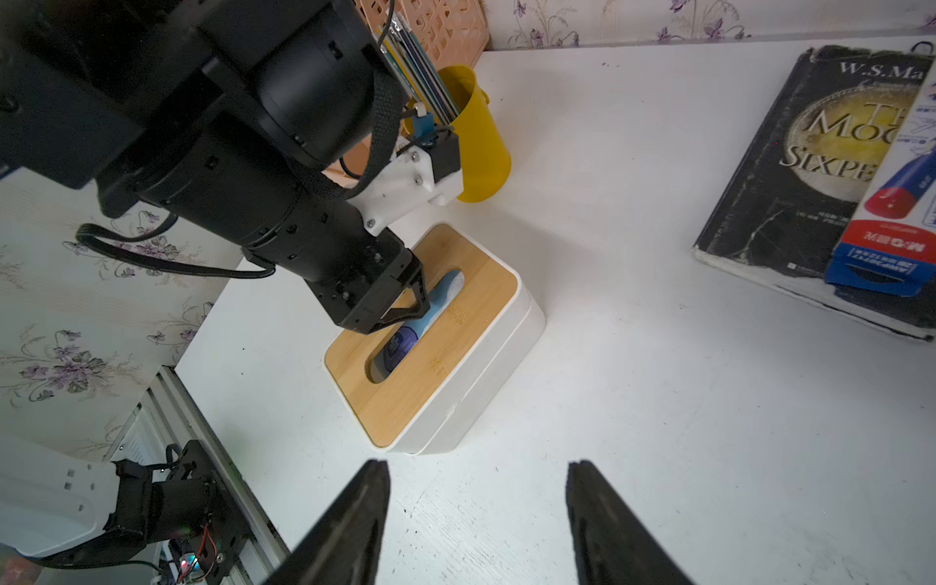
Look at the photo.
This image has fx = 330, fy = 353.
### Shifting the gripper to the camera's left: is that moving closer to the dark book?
No.

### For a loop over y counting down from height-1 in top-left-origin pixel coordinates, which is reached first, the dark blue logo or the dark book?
The dark blue logo.

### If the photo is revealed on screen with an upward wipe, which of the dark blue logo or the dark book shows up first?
The dark blue logo.

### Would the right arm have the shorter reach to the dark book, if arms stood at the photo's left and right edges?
Yes.

